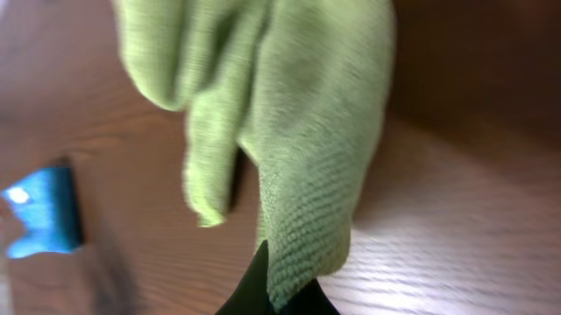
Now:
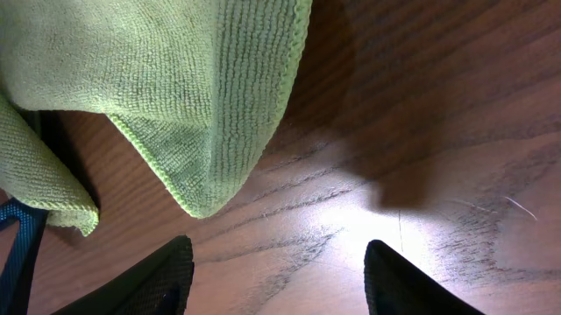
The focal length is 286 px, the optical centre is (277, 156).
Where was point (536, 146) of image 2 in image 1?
out of view
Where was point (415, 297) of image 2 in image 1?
on the gripper
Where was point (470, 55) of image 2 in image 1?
out of view
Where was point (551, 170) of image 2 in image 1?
out of view
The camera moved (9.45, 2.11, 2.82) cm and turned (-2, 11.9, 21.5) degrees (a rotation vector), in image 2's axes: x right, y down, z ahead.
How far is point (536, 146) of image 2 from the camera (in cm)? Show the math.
In image 1: out of view, so can't triangulate
Depth ≈ 8.7 cm
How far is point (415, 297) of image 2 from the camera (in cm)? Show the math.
In image 1: it moves with the camera, so can't triangulate
Depth ≈ 6.2 cm
